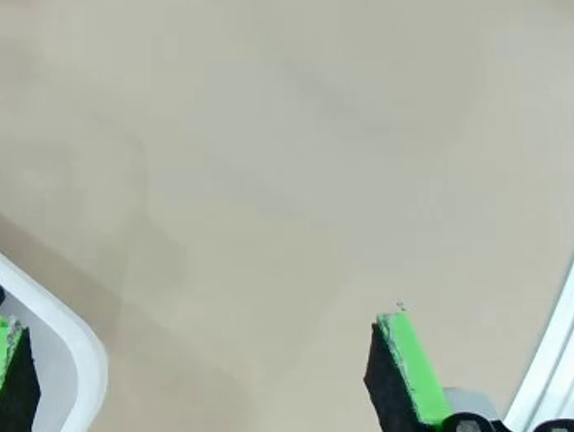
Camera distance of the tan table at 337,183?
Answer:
41.8 cm or so.
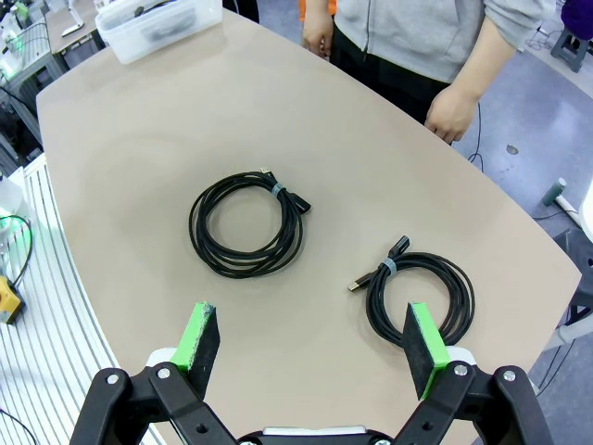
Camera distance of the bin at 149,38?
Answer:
66.1 cm or so.
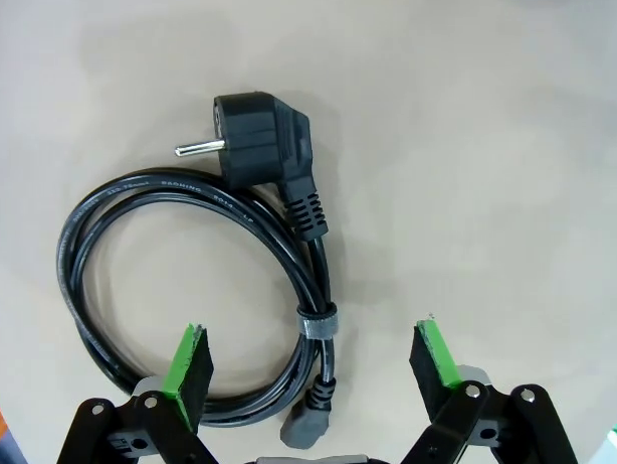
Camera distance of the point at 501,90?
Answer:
14.6 cm or so.
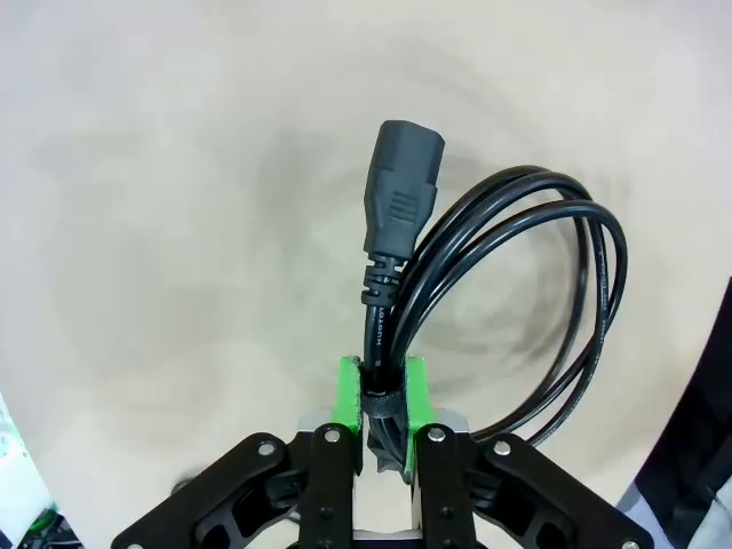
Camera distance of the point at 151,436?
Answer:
26.5 cm or so.
